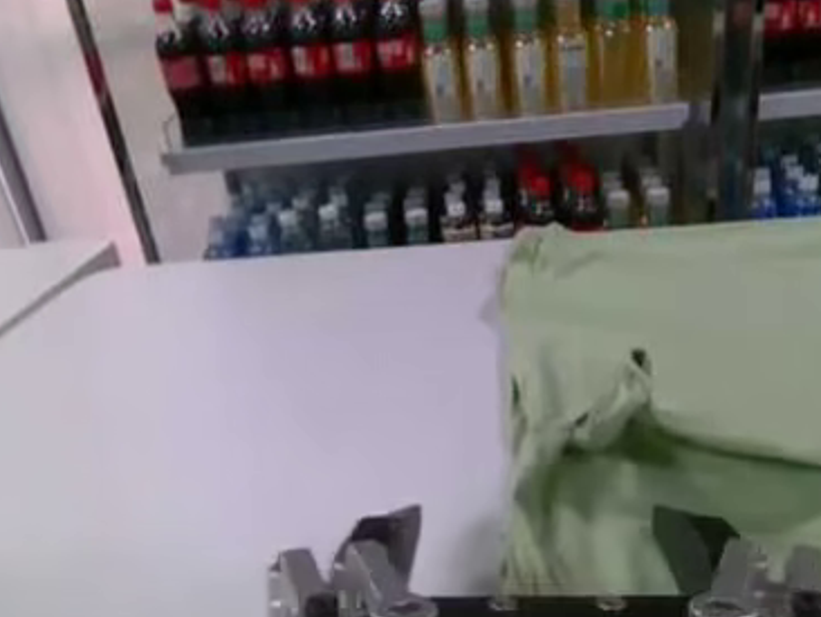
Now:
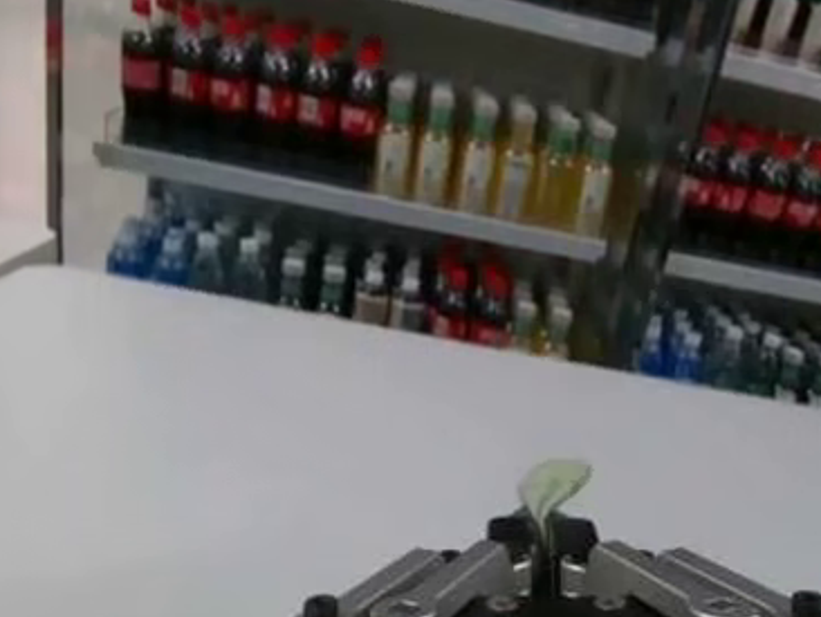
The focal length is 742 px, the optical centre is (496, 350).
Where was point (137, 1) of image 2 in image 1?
[159, 1]
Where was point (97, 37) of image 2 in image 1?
[137, 52]
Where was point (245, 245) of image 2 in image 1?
[324, 213]
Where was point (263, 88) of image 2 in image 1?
[297, 50]
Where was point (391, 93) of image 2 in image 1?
[422, 13]
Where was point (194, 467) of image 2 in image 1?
[251, 435]
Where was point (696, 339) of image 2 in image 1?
[812, 182]
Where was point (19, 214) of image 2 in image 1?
[130, 244]
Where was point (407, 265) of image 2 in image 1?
[486, 188]
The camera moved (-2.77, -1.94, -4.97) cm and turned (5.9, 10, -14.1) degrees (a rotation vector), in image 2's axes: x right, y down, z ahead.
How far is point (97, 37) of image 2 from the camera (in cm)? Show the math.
Match in image 1: (137, 52)
Lens distortion: small
With the camera's turn undone = (137, 52) rotated by (-5.9, -10, 14.1) degrees = (65, 16)
Shift in x = 65 - 97 = -32 px
Pixels from centre = 65 - 496 = -431 px
Depth = (focal length * move right - pixels from centre * move ahead) / shift = (742 * (-2.77) - (-431) * (-4.97)) / (-32) = (-2055.34 - 2142.07) / (-32) = -4197.41 / (-32) = 131.2 cm
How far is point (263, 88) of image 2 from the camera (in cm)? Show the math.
Match in image 1: (297, 50)
Lens distortion: small
With the camera's turn undone = (297, 50) rotated by (-5.9, -10, 14.1) degrees = (236, 66)
Shift in x = 236 - 263 = -27 px
Pixels from centre = 236 - 496 = -260 px
Depth = (focal length * move right - pixels from centre * move ahead) / shift = (742 * (-2.77) - (-260) * (-4.97)) / (-27) = (-2055.34 - 1292.2) / (-27) = -3347.54 / (-27) = 124.0 cm
